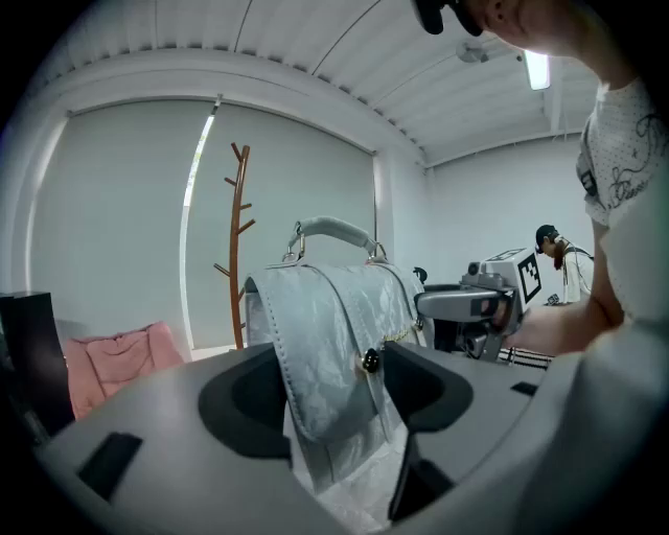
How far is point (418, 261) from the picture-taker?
1860 mm

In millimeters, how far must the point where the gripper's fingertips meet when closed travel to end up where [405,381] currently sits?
52

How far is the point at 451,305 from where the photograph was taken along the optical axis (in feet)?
0.486

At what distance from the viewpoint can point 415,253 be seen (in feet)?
5.965

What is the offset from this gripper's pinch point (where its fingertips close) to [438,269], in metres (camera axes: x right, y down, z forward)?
(1.472, -0.012, 1.951)

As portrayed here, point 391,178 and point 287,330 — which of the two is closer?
point 287,330

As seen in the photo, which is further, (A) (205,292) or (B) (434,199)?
(B) (434,199)

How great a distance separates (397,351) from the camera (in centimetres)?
7.5

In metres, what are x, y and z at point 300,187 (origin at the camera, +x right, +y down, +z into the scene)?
(-0.304, -0.664, 1.230)

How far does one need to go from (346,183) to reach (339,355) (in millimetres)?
1680

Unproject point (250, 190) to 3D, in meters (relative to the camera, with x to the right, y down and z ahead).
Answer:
(-0.632, -0.555, 1.007)

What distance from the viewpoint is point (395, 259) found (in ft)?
5.206

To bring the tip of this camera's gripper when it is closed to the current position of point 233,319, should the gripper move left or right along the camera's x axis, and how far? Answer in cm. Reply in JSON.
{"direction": "left", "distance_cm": 43.0}

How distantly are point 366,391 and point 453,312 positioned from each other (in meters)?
0.129

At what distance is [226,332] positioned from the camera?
2.992ft

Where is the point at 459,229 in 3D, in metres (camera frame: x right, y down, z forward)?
(1.690, -0.509, 1.823)

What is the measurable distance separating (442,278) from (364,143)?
6.761ft

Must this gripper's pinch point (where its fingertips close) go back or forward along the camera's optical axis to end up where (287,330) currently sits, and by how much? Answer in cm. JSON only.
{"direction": "back", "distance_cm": 3.2}

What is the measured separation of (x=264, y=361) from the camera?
2.39 inches

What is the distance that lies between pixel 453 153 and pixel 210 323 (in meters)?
3.238

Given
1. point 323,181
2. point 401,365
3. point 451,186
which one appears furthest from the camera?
point 451,186

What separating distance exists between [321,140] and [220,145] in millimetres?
936

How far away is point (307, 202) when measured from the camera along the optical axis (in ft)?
4.174

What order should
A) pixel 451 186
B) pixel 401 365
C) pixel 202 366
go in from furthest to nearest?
pixel 451 186
pixel 401 365
pixel 202 366

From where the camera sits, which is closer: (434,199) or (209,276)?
(209,276)

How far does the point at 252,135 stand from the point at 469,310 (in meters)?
1.613

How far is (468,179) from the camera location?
163.3 centimetres
